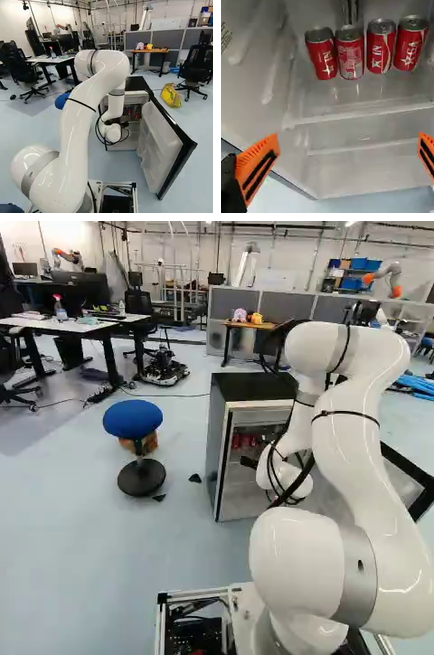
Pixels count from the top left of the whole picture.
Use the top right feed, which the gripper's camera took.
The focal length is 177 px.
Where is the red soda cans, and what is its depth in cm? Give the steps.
Location: (380, 45)
Edges: (381, 18), (381, 73)
Apparent size = 73 - 18 = 55 px
True size: about 11.0 cm
Depth = focal length * true size / apparent size = 177 * 11.0 / 55 = 35.4 cm
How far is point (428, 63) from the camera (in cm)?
40.4
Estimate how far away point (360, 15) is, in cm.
41.4
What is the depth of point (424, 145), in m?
0.164
